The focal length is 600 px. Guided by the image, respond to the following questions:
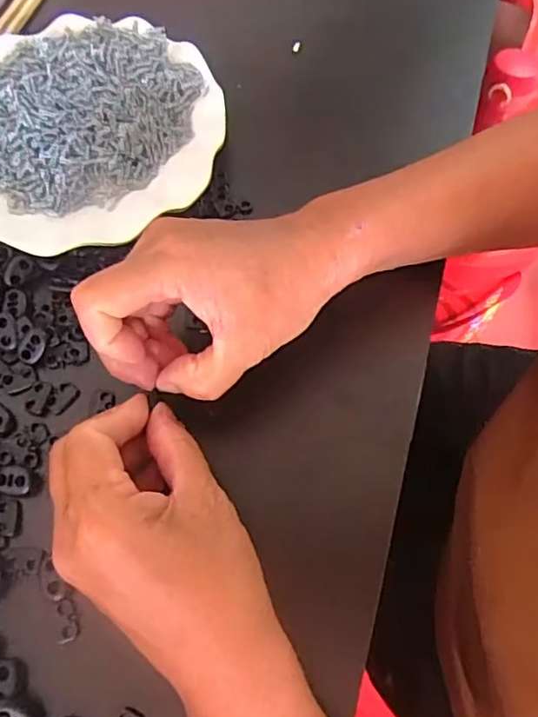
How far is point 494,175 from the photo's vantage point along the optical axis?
0.301 metres

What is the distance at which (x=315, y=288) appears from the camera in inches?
10.92

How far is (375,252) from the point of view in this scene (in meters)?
0.288

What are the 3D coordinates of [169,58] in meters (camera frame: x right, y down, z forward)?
(-0.067, -0.199, 0.392)

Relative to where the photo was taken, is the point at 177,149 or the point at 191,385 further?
the point at 177,149

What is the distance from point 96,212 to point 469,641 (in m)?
0.328

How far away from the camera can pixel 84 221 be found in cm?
36.3

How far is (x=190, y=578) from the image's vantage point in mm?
229

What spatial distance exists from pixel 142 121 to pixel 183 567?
0.280 meters

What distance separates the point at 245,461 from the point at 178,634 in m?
0.171

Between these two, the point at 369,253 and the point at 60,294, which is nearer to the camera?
the point at 369,253

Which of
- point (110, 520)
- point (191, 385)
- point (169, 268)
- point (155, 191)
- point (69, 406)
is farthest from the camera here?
point (155, 191)

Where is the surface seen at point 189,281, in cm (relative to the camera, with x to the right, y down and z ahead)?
(-3.4, -3.3, 25.5)

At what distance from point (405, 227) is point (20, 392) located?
0.223m

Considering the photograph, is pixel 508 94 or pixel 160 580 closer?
pixel 160 580

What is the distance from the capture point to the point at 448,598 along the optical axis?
1.240 ft

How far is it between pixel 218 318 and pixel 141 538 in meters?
0.098

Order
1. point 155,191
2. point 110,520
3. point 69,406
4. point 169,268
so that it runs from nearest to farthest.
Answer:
point 110,520 → point 169,268 → point 69,406 → point 155,191

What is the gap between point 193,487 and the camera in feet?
0.835

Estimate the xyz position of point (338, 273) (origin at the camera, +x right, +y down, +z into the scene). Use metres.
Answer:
(0.033, -0.040, 0.282)

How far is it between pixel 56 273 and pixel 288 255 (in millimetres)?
157

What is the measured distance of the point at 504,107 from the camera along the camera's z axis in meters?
0.680

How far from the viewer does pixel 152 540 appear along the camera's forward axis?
228 millimetres
